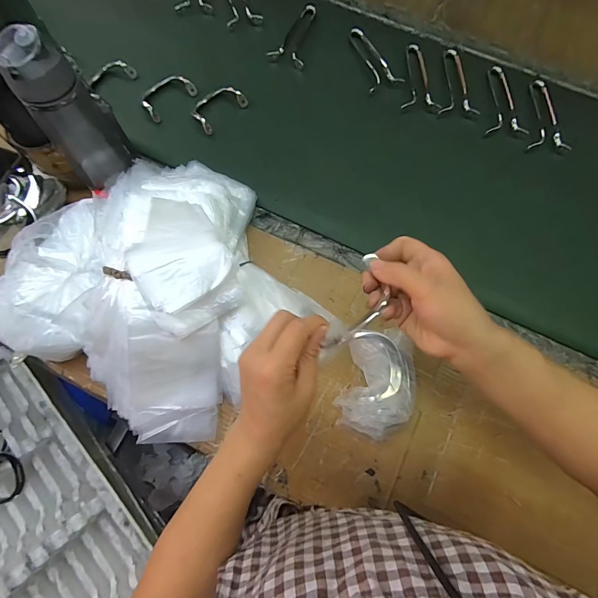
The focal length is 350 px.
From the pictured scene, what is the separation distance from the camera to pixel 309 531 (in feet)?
0.986

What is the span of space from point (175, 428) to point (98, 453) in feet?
1.005

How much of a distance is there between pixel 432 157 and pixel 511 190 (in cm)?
15.1

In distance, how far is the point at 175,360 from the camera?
43.1 cm

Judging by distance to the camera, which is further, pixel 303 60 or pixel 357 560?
pixel 303 60

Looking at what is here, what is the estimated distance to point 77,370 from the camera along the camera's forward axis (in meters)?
0.489

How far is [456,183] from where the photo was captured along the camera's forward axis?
61.4 cm

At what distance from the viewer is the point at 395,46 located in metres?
0.673

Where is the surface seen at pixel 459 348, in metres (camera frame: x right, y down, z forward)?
(0.136, 0.042, 0.295)

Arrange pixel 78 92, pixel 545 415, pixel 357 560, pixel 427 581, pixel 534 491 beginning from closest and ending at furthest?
pixel 427 581
pixel 357 560
pixel 545 415
pixel 78 92
pixel 534 491

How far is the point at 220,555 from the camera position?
0.995ft

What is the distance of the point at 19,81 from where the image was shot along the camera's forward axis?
14.14 inches

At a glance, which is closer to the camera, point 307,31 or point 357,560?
point 357,560

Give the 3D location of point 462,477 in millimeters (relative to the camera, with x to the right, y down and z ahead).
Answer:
(213, 233, 452)

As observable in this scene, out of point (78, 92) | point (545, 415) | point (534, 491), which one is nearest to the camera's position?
point (545, 415)

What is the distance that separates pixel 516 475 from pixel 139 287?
527 millimetres

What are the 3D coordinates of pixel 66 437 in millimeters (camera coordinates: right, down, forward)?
(-418, 249, 625)

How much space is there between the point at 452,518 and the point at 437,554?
0.789ft

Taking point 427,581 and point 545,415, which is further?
point 545,415

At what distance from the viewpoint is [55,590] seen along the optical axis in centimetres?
57.8

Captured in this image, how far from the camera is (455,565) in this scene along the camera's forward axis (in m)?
0.237

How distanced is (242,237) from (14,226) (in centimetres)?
34.0

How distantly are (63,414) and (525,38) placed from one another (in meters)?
1.174
